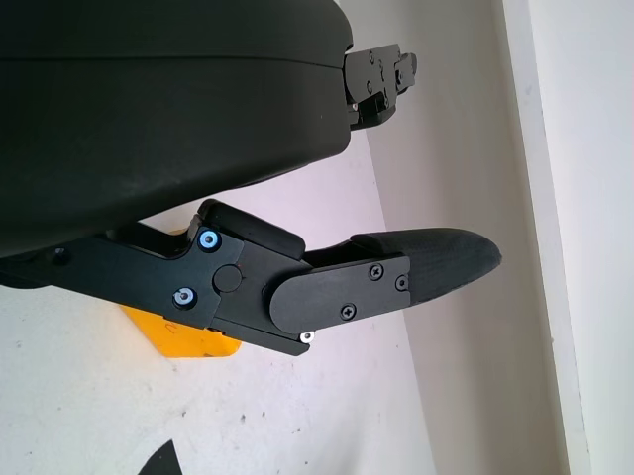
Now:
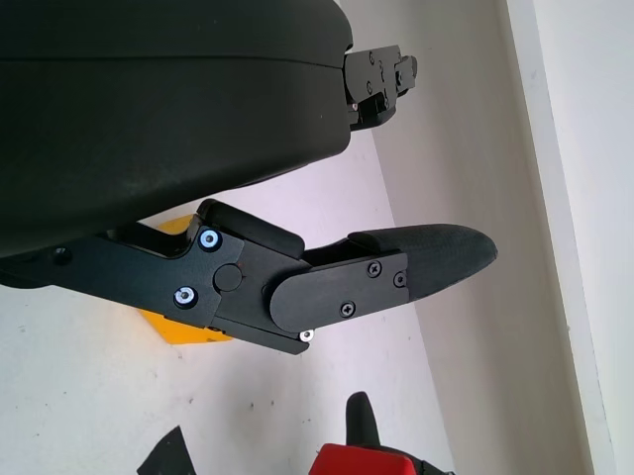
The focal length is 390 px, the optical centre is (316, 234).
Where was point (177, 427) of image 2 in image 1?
[170, 441]
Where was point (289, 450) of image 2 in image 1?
[279, 461]
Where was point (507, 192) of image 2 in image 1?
[498, 205]
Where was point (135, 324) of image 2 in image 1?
[131, 336]
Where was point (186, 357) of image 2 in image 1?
[181, 370]
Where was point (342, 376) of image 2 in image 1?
[331, 385]
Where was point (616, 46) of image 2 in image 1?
[607, 67]
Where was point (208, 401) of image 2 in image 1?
[201, 413]
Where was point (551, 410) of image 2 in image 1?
[532, 419]
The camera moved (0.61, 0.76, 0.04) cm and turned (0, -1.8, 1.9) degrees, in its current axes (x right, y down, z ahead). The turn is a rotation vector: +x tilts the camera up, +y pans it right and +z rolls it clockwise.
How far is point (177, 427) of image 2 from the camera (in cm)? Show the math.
Same point in image 1: (170, 441)
Lens distortion: small
Corrected for the turn = (170, 441) rotated by (0, 1.8, -1.9) degrees = (191, 443)
Disparity in y = 443 - 427 = 16 px
Pixels from centre = 443 - 234 = 209 px
Depth = (focal length * move down - pixels from centre * move ahead) / disparity = (390 * 0.76 - 209 * 0.04) / 16 = (296.4 - 8.36) / 16 = 288.04 / 16 = 18.0 cm
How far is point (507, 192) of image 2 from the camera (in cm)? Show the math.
Same point in image 1: (498, 205)
Lens distortion: small
Corrected for the turn = (498, 205) rotated by (0, 1.8, -1.9) degrees = (512, 198)
Disparity in y = 198 - 192 = 6 px, too small to triangulate
Depth: about 51.0 cm
